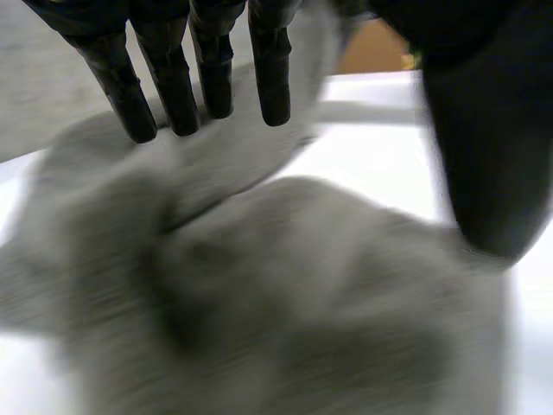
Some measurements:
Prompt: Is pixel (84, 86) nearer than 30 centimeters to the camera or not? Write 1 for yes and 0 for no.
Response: 0

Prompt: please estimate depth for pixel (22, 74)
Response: 58.5 centimeters.

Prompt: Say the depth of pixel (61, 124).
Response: 64.7 centimeters.

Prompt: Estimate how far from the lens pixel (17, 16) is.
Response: 56.8 centimeters.

